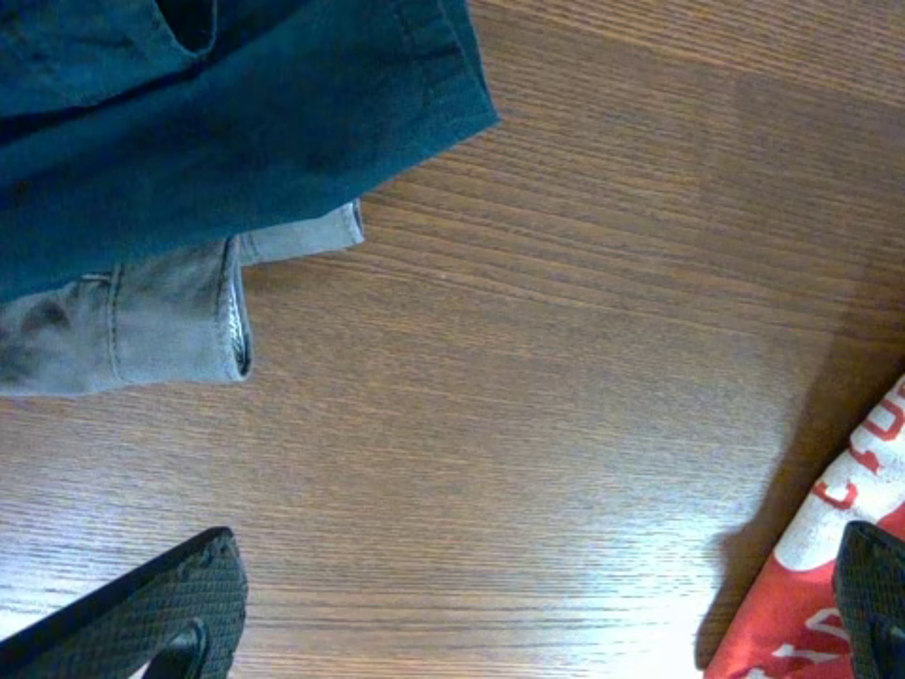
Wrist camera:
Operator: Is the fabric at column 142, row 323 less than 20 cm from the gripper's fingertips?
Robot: yes
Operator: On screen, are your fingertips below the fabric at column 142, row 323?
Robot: yes
